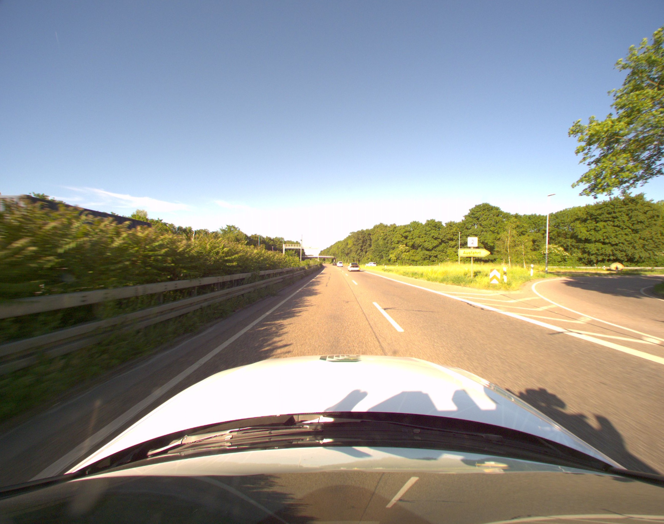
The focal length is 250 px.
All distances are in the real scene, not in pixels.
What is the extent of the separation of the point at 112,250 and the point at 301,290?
9838 mm

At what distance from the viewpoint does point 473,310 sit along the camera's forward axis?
7.80 meters

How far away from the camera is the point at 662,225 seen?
49526mm

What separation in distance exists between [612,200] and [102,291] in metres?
80.8

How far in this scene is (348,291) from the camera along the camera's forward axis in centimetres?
1292

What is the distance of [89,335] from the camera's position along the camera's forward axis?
3.46 metres

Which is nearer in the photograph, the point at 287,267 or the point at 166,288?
the point at 166,288

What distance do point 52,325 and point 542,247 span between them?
77.7 m

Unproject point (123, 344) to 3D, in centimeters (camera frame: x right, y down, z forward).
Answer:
(-312, 121, 364)

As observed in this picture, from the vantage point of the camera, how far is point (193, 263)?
6.59 meters

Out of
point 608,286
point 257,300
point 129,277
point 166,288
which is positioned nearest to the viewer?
point 129,277

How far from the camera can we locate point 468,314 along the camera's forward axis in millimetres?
7153

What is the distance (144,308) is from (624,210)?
76.5m

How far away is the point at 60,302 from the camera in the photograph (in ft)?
10.1

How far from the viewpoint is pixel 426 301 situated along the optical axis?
9.49 m

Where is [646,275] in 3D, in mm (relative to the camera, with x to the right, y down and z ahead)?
(34405, 1685, 27566)

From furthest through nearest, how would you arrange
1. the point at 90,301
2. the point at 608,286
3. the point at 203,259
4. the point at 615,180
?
the point at 608,286 → the point at 615,180 → the point at 203,259 → the point at 90,301

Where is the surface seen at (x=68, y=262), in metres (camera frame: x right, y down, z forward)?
(-3.93, 0.03, 3.63)

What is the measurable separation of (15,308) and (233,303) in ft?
17.1

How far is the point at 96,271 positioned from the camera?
430 centimetres

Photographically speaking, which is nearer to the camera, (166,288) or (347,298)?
(166,288)

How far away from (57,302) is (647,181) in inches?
1092

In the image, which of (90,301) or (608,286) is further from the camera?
(608,286)
